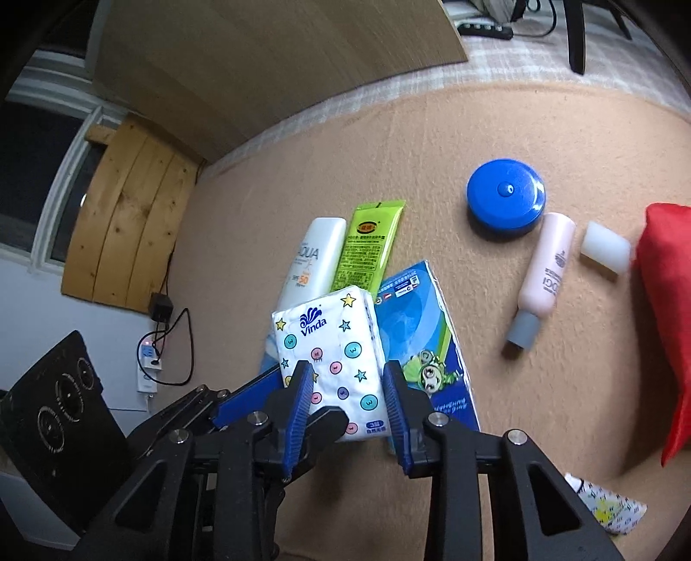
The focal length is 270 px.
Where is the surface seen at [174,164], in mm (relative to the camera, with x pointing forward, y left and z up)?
(492, 422, 331)

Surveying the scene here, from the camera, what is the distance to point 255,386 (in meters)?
0.14

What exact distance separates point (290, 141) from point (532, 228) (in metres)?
0.30

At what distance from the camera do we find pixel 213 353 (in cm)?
30.7

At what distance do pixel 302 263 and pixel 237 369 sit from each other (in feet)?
0.49

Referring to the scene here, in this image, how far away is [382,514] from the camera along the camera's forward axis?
140mm

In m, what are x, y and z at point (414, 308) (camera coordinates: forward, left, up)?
(0.157, -0.041, -0.005)

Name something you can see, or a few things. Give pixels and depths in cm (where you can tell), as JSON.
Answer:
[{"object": "wooden board", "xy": [258, 64]}, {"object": "white cap", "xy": [605, 246]}, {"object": "red pouch", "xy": [667, 319]}, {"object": "pink bottle", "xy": [544, 276], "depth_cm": 10.1}, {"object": "blue round tin", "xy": [505, 196], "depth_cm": 12.4}, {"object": "white Vinda tissue pack", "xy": [334, 358], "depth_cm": 11.8}]

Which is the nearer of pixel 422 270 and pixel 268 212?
pixel 422 270

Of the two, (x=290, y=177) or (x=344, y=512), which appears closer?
(x=344, y=512)

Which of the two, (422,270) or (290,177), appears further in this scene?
(290,177)

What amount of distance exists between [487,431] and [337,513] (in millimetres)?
134

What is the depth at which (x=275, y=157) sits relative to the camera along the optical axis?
0.31 m

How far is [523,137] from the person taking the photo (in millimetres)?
129

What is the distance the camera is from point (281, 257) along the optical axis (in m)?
0.25

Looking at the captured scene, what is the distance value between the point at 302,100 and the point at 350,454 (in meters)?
0.40

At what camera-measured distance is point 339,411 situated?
108mm

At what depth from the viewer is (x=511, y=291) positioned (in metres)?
0.13
